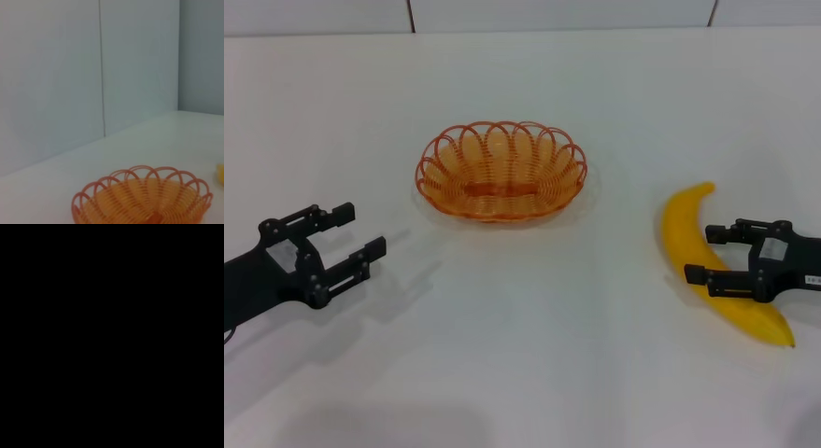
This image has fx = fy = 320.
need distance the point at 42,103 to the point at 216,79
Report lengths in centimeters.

55.5

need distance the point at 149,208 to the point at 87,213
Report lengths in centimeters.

8.1

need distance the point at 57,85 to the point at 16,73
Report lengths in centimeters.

9.1

